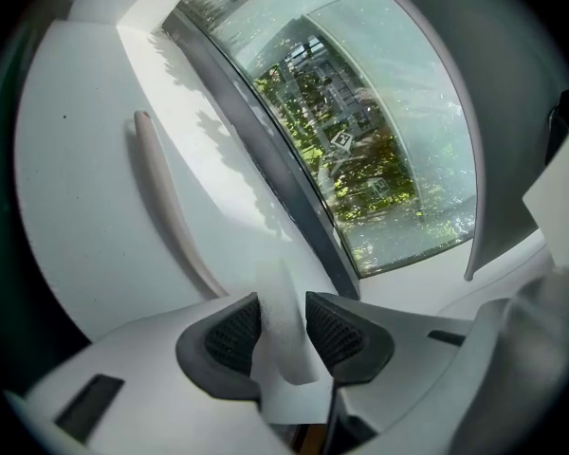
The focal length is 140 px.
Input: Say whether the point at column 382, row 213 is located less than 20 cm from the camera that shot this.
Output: no
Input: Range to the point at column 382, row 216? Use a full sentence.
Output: Judging by eye, the point at column 382, row 216 is 32.6 cm from the camera.
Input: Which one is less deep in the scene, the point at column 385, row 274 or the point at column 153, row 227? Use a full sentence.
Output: In the depth comparison of the point at column 385, row 274 and the point at column 153, row 227, the closer one is the point at column 153, row 227.
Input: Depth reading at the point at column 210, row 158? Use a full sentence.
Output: The depth of the point at column 210, row 158 is 16.5 cm.
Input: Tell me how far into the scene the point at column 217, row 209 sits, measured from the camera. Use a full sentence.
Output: Along the camera's viewing axis, the point at column 217, row 209 is 15.2 cm out.
